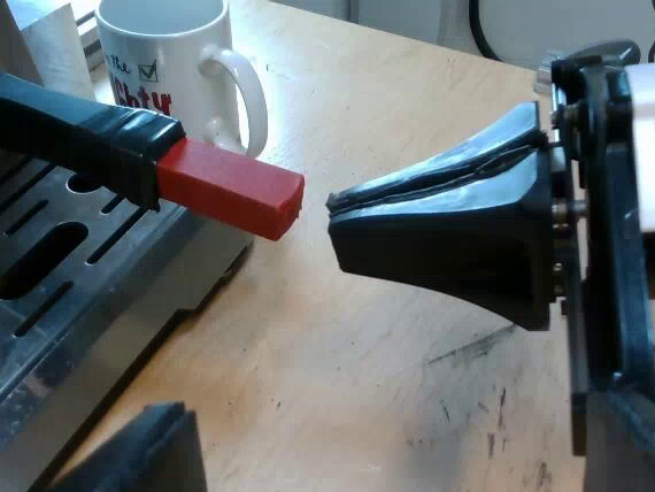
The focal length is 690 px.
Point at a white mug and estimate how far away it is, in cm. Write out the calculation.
Pixel: (167, 48)
Edge pixels: (110, 78), (257, 78)
Size in the image = 257 - 110 = 147 px
Real size ≈ 9.7 cm
Distance from the camera = focal length · real size / size in the image = 690 · 9.7 / 147 = 45.5 cm
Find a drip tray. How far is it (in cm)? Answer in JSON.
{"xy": [98, 269], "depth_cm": 33.0}
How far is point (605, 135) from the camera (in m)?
0.18
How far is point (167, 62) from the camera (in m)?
0.42
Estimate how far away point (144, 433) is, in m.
0.10
